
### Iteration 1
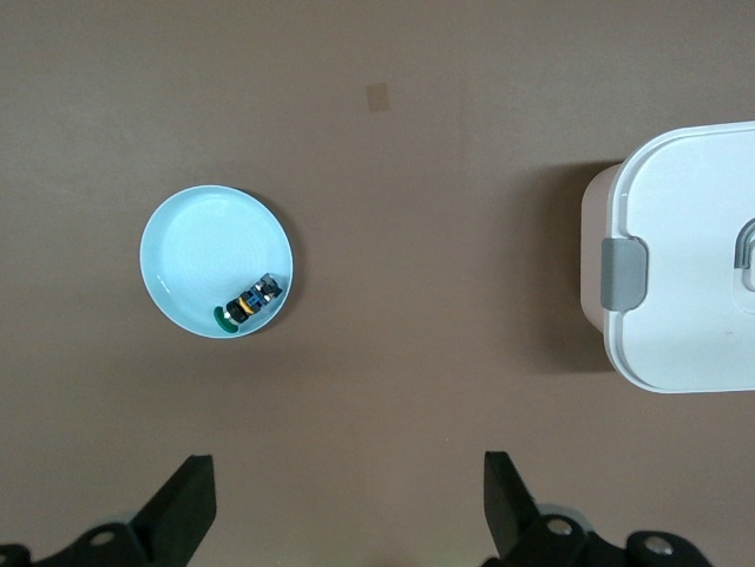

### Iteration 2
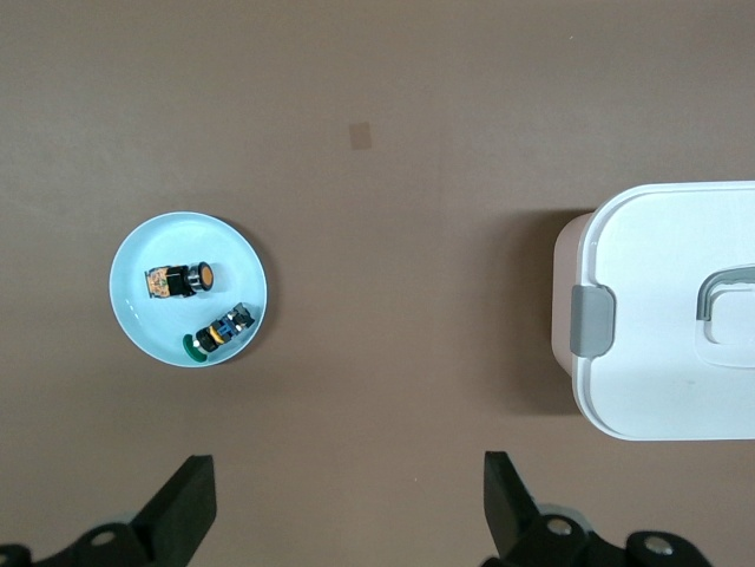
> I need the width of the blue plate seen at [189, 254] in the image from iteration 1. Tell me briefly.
My estimate is 7.4 inches.
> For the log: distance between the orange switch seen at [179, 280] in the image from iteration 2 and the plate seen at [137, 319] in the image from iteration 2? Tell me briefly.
3.6 inches or so.
